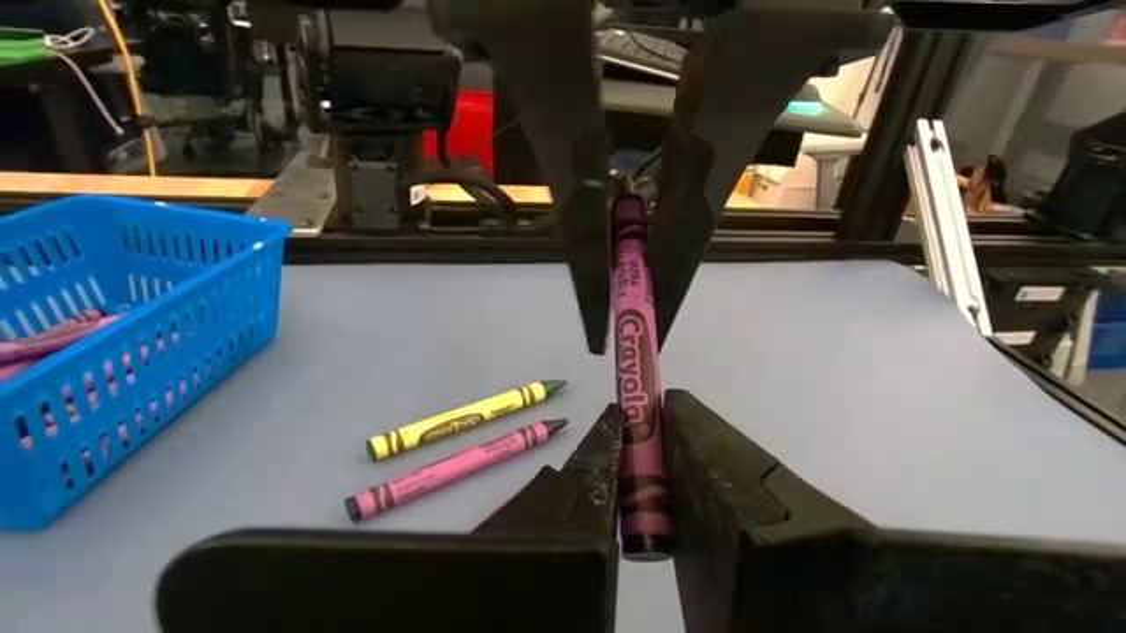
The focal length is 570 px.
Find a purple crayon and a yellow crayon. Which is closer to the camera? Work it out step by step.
Purple crayon: pixel (435, 475), depth ≈ 20.4 cm
Yellow crayon: pixel (486, 410), depth ≈ 23.8 cm
Compare the depths: 20.4 < 23.8
Answer: purple crayon
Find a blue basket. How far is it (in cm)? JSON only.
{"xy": [108, 254], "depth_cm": 27.9}
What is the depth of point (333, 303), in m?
0.314
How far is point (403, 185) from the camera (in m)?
0.356
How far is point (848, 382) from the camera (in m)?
0.290
